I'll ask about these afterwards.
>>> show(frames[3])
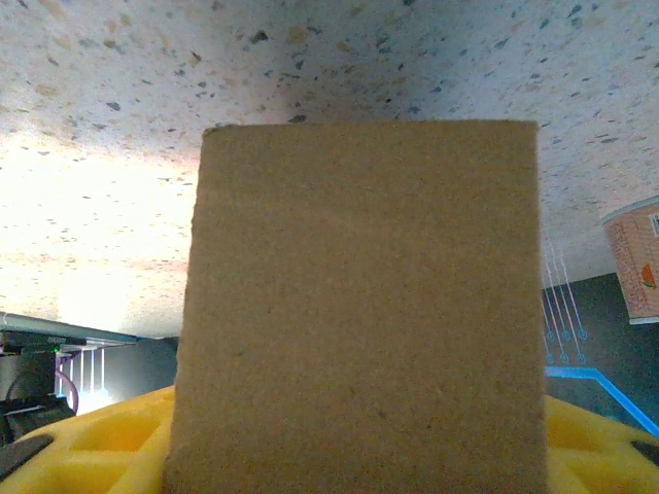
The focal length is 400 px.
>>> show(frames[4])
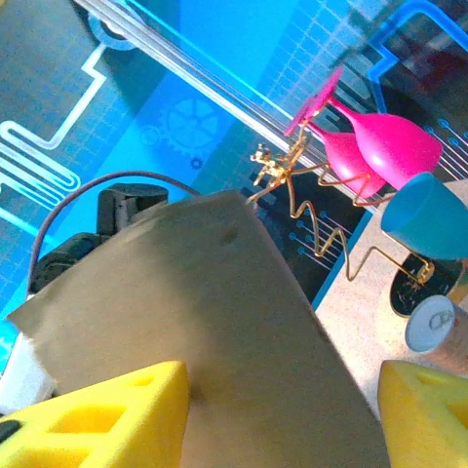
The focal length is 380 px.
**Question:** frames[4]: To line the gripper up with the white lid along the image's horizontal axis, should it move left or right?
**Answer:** right

